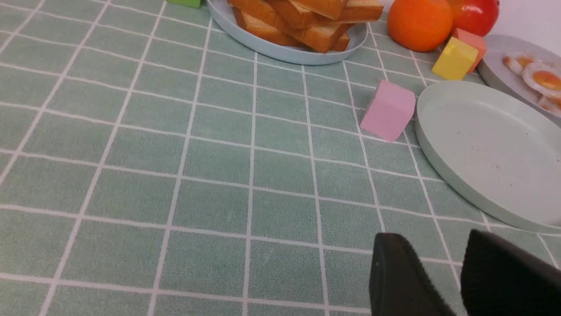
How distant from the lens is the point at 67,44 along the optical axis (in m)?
0.305

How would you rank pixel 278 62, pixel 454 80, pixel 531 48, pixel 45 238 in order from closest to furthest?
pixel 45 238 < pixel 278 62 < pixel 454 80 < pixel 531 48

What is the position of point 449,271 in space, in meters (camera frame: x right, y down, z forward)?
(0.107, 0.070, 0.256)

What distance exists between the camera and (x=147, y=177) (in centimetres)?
23.3

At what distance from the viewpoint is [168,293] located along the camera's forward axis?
0.615 feet

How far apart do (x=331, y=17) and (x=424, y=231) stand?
0.205 metres

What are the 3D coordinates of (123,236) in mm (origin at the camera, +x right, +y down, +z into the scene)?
(-80, 37, 201)

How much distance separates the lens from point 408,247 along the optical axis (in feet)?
0.335

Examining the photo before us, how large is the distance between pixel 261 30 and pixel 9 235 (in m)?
0.275

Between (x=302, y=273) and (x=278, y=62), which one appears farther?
(x=278, y=62)

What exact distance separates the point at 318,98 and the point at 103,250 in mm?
226

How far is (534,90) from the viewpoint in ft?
1.639

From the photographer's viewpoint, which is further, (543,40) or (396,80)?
(543,40)

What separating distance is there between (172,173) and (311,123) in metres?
0.130

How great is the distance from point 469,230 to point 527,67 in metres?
0.336

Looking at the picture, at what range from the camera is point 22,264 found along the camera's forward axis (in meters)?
0.175

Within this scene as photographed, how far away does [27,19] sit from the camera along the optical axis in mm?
312

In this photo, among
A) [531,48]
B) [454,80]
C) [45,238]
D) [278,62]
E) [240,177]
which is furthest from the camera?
[531,48]

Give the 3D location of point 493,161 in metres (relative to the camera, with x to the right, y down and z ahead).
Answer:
(0.193, -0.001, 0.364)

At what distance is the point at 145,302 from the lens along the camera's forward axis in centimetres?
18.1

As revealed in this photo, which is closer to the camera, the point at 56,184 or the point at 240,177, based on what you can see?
the point at 56,184

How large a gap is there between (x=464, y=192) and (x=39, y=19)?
1.194ft

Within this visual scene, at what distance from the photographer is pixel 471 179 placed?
0.332m
